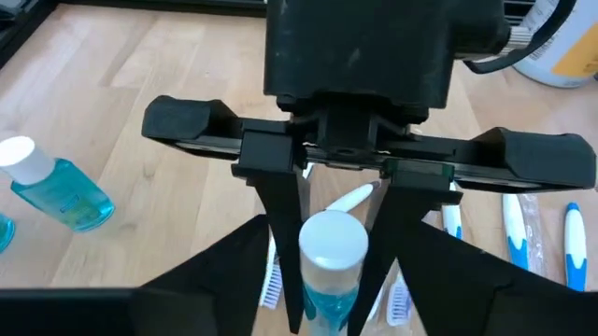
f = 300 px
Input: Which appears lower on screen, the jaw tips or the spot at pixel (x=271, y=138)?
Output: the jaw tips
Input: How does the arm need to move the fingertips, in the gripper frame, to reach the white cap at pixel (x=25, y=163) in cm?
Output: 16.9 to the left, 0.0 up, 6.6 forward
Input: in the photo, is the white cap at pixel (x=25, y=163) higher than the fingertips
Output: yes
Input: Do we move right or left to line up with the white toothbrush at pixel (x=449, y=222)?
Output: right
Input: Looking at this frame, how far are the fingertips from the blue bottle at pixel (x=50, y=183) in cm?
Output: 18.5
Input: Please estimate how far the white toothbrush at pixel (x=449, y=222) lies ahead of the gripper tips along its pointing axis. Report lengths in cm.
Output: 12.7
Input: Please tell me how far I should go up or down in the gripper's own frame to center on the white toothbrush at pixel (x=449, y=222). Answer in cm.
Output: 7.2 down
